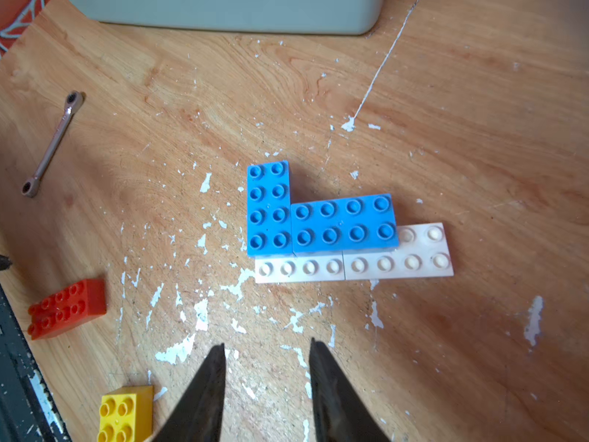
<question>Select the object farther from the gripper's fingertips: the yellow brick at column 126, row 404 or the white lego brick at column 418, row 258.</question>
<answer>The yellow brick</answer>
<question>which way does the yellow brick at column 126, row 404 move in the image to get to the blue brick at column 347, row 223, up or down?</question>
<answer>Up</answer>
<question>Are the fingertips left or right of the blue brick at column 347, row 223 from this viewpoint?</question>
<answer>Left</answer>
